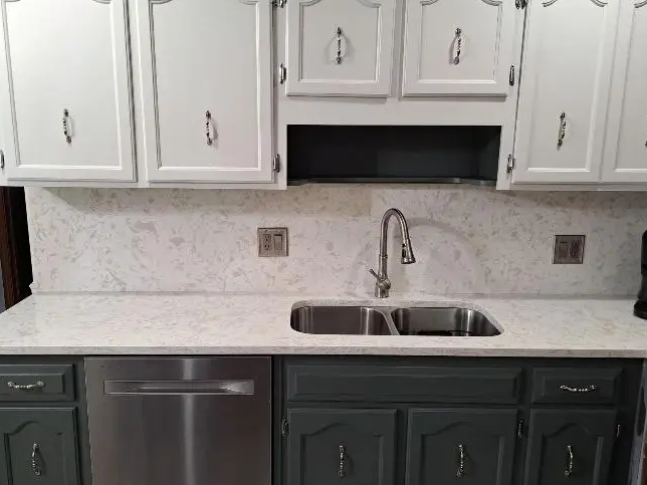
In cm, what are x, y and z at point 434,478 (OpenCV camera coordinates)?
(39, 83, 191)

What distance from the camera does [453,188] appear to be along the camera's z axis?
2.35 meters

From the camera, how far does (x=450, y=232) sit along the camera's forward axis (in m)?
2.38

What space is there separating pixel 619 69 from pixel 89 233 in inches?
84.4

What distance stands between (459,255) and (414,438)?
849mm

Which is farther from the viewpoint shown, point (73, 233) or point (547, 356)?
point (73, 233)

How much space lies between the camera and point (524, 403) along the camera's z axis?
6.13ft

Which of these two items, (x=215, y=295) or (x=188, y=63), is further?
(x=215, y=295)

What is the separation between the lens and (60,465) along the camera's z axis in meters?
1.87

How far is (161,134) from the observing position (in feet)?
6.55

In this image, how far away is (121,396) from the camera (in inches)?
72.1

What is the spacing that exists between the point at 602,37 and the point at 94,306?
2130mm

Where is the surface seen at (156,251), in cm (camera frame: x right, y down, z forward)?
(-72, 4, 236)

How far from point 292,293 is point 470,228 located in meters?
0.82

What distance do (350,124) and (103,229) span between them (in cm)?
114

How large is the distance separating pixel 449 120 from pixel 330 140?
21.1 inches

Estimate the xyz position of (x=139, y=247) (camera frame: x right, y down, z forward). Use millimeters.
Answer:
(-788, 22, 2361)

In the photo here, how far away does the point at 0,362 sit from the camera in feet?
5.92

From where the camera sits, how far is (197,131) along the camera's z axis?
2.00 m

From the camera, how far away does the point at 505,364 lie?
1.84 m

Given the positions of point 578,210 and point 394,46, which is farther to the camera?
point 578,210
